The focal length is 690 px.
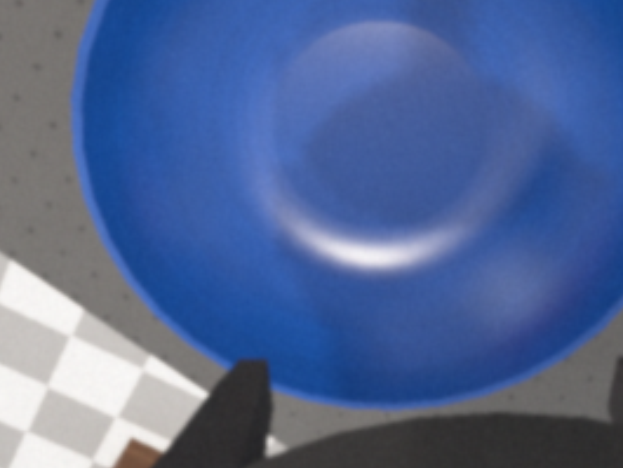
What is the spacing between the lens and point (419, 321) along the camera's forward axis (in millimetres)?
257

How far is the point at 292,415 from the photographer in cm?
31.1

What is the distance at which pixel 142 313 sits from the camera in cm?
29.4

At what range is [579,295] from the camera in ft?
0.745

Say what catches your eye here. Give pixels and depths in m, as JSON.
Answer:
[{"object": "bowl", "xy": [386, 114], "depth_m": 0.235}]

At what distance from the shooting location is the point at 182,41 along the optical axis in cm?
21.8

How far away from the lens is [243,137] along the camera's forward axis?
0.803 feet

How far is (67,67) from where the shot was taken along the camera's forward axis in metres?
0.245

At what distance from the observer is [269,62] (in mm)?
231
